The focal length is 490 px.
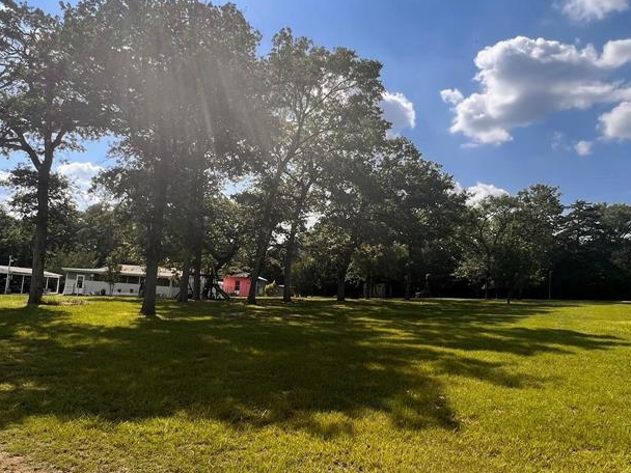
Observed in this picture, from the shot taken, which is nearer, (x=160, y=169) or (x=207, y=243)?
(x=160, y=169)

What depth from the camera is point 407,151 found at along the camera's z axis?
39.0m

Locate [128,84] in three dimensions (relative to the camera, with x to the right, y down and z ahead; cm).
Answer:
(-685, -557, 1784)

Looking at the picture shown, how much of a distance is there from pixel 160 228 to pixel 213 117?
16.0 feet

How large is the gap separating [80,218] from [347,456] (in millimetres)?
26296

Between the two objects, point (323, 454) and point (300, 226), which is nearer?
point (323, 454)

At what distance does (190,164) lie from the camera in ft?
62.1

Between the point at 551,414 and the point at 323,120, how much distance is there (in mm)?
27159

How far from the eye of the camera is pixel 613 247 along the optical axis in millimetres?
78604

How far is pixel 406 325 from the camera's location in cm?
1910

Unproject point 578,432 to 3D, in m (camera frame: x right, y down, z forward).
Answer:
(2.98, 2.21, 5.49)

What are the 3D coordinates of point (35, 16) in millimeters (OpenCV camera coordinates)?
(-12560, -9907, 21912)

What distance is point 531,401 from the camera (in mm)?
6725

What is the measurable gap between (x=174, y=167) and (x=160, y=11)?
18.3 ft

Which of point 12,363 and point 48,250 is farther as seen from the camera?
point 48,250

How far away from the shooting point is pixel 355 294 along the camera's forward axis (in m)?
77.9

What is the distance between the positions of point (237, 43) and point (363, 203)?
694 inches

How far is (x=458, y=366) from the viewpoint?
9497mm

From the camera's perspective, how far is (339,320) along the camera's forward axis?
20.9m

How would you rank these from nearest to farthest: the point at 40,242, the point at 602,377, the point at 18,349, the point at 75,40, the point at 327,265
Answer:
the point at 602,377, the point at 18,349, the point at 75,40, the point at 40,242, the point at 327,265

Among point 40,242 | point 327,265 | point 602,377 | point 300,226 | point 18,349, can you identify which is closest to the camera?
point 602,377

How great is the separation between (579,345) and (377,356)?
221 inches

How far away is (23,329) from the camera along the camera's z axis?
1378cm
